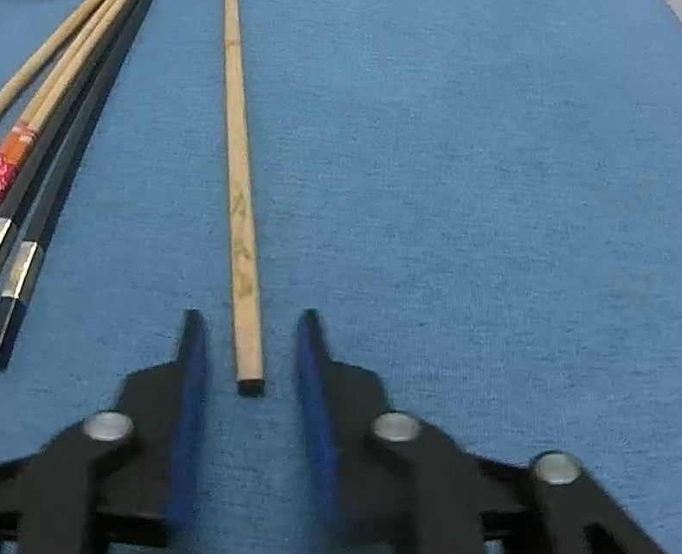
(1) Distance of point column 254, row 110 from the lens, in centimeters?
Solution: Looks like 18.5 centimeters.
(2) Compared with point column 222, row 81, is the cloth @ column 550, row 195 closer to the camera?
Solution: yes
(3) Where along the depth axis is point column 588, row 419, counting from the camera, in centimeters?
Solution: Close to 12.5 centimeters.
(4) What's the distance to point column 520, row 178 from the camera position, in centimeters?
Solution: Point column 520, row 178 sits about 16.8 centimeters away.
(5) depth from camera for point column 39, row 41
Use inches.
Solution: It's roughly 8.5 inches from the lens.
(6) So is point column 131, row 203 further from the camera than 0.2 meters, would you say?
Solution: no
